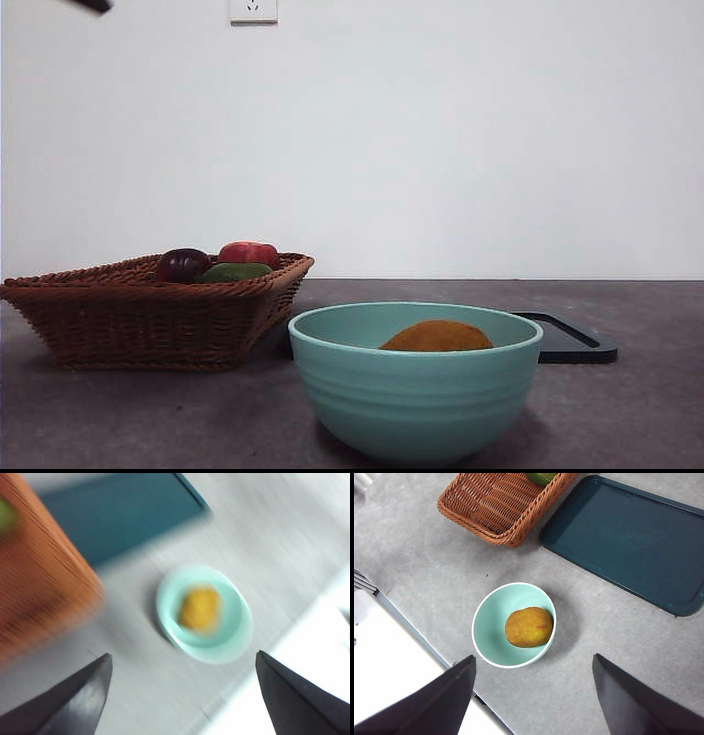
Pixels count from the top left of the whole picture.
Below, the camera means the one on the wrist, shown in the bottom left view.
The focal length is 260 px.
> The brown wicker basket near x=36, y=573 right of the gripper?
Nope
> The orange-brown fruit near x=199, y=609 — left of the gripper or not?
Nope
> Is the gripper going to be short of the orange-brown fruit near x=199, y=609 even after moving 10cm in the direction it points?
Yep
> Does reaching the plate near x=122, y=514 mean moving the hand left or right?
Left
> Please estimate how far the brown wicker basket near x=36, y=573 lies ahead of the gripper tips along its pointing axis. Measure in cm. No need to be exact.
Approx. 21cm
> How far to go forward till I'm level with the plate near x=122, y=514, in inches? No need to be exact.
Approx. 13in
